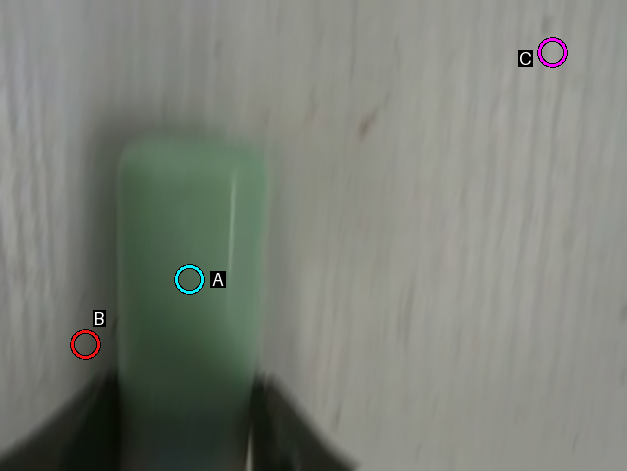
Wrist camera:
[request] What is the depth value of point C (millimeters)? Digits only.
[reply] 141
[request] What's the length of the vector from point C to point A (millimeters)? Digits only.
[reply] 73
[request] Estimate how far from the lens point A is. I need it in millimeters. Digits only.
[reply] 124
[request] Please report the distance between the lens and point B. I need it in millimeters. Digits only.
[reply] 140
